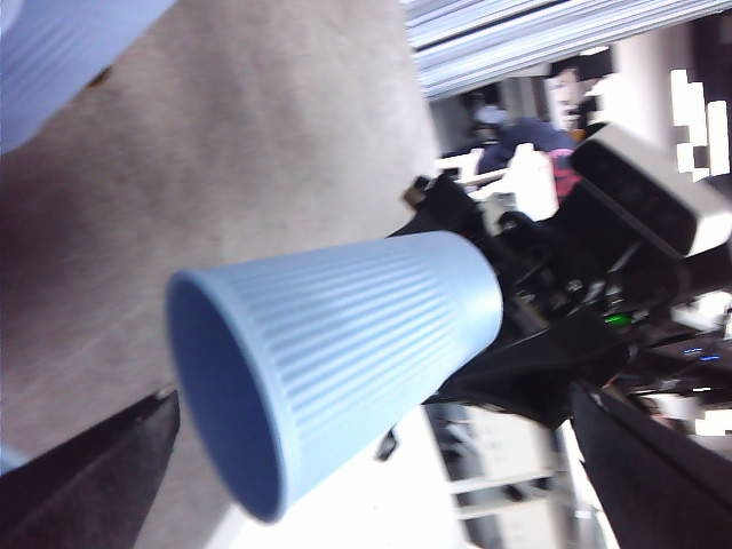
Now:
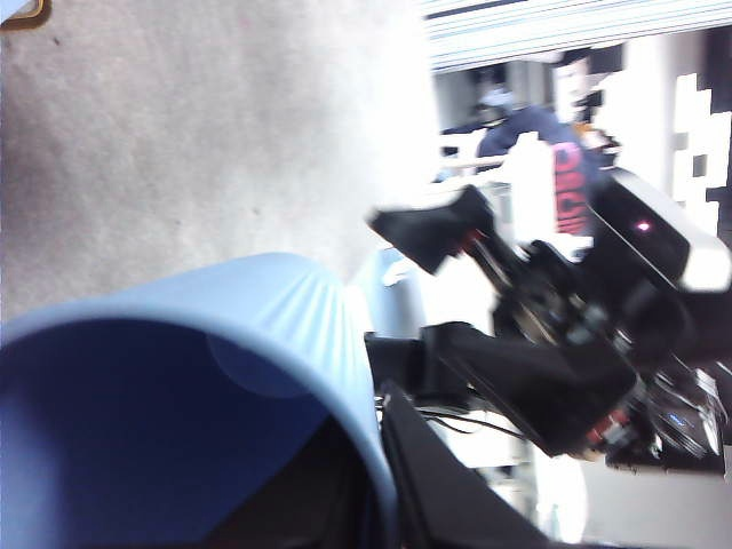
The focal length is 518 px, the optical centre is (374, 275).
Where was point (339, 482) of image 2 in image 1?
on the gripper
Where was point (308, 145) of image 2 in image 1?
[321, 167]
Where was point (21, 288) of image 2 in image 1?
[104, 295]
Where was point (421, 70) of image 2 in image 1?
[415, 93]
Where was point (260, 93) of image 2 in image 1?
[276, 124]
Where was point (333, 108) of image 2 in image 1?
[339, 132]
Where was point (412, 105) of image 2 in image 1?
[410, 125]
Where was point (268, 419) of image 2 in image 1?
hidden
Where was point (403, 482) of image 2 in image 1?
on the gripper
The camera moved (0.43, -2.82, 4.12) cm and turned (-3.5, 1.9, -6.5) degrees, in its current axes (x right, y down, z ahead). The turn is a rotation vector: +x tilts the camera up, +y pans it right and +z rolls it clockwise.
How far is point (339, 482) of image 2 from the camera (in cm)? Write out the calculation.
Same point in image 1: it moves with the camera, so can't triangulate
Depth ~ 8.0 cm
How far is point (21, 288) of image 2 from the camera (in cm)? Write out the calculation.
Same point in image 1: (104, 295)
Lens distortion: small
With the camera's turn undone = (104, 295) rotated by (3.5, -1.9, 6.5) degrees = (83, 231)
Parallax in x = 83 - 21 = 62 px
Pixels from centre = 83 - 374 = -291 px
Depth = (focal length * move right - pixels from centre * move ahead) / parallax = (518 * 0.43 - (-291) * 4.12) / 62 = (222.74 - (-1198.92)) / 62 = 1421.66 / 62 = 22.9 cm
